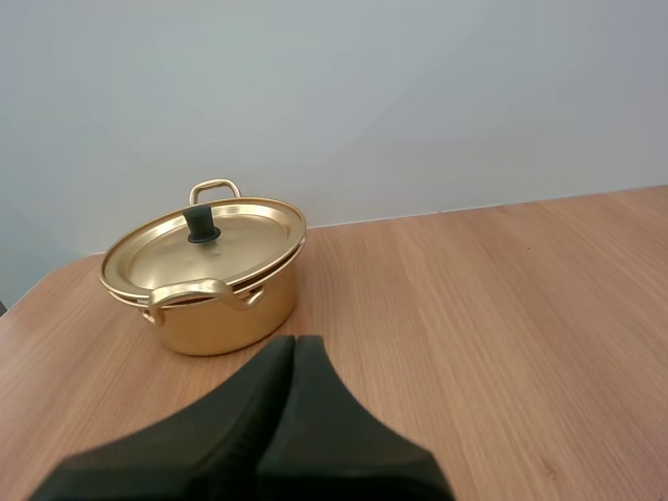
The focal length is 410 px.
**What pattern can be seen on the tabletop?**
The tabletop has a wood grain pattern of fine streaks.

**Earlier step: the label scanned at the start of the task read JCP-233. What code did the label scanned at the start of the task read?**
The scanned label read JCP-233.

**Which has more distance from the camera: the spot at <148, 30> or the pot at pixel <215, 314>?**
The farther one is the spot at <148, 30>.

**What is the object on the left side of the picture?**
A gold-coloured pot with a lid

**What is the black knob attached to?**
The top of the lid

